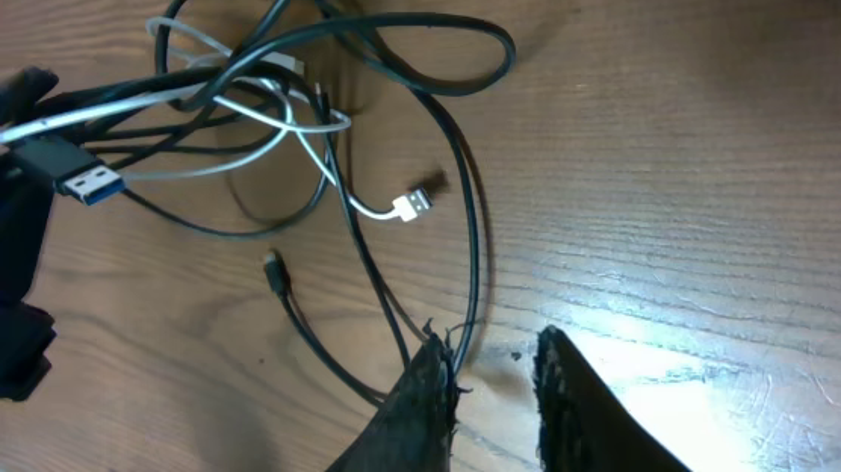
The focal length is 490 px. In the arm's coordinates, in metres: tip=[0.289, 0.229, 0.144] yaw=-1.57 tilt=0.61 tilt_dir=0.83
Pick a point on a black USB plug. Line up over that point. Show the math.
Black USB plug: pixel (55, 162)
Where the gripper would land: (630, 264)
Offset right in the picture ≈ -0.171 m
Offset up in the picture ≈ 0.044 m
Picture right, in the arm's axes = (cos(yaw), sin(yaw)) = (cos(-1.57), sin(-1.57)) = (0.001, -1.000)
Picture up, in the arm's axes = (-sin(yaw), cos(yaw)) = (1.000, 0.001)
Move = offset right × picture right + offset up × picture up = -0.171 × (0.001, -1.000) + 0.044 × (1.000, 0.001) = (0.044, 0.171) m
New position = tip + move = (0.289, 0.229) + (0.044, 0.171) = (0.333, 0.400) m
Distance to move = √(0.044² + 0.171²) = 0.177 m
Lined up already (within 0.02 m)? 0.177 ≥ 0.02, so no
